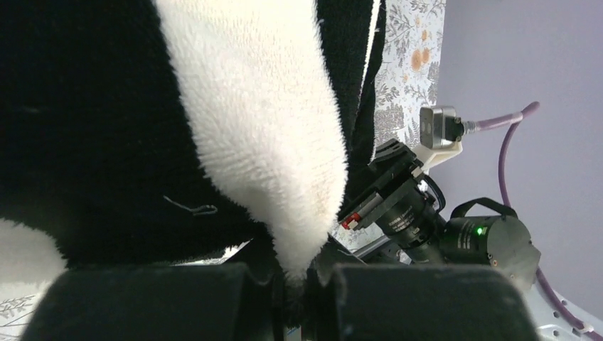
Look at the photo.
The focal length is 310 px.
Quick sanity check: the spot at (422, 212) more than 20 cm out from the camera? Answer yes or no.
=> yes
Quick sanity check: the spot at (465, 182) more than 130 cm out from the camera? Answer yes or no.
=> no
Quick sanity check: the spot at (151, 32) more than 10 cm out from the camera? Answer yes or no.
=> no
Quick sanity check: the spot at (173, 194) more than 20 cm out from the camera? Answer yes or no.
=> no
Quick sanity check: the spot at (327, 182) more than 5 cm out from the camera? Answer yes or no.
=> yes
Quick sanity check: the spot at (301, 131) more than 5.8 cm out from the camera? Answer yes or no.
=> yes
